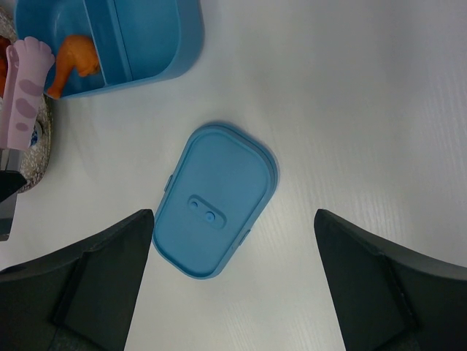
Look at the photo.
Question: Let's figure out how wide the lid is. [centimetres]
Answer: 10.0 centimetres

